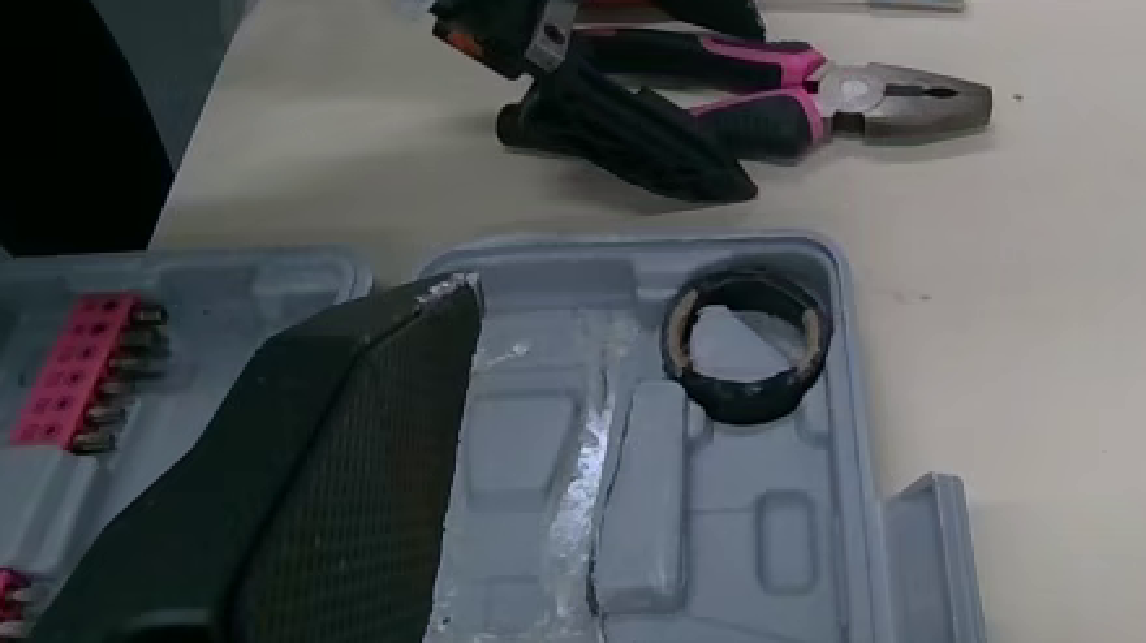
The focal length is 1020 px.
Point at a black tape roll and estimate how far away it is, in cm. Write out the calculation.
Pixel: (738, 290)
Edge pixels: (678, 295), (807, 389)
Apparent span = √((807 − 678)² + (389 − 295)²) = 160 px
Physical span ≈ 4.4 cm
Distance from the camera = focal length × physical span ÷ apparent span = 1020 × 4.4 ÷ 160 = 28.1 cm
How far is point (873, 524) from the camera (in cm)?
23.4
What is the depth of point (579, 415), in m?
0.264
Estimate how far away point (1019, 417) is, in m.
0.267
